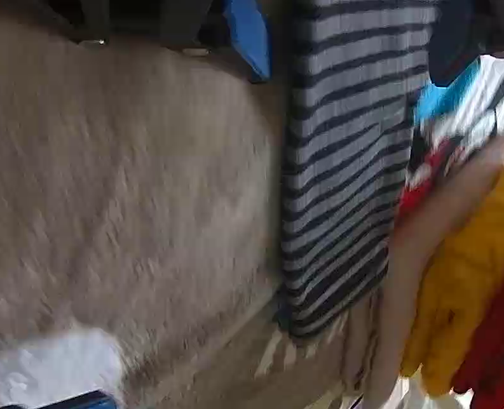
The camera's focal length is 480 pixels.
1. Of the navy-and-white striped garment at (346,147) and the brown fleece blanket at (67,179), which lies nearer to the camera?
the brown fleece blanket
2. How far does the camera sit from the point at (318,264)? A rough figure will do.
22 centimetres
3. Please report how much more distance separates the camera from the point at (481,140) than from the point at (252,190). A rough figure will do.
20 centimetres
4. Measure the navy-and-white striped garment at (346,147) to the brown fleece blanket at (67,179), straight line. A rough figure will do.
12 centimetres
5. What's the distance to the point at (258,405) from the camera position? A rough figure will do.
28 centimetres
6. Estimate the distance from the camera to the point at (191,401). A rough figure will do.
22 centimetres
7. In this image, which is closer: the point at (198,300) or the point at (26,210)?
the point at (26,210)
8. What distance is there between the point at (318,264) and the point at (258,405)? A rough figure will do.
12 centimetres
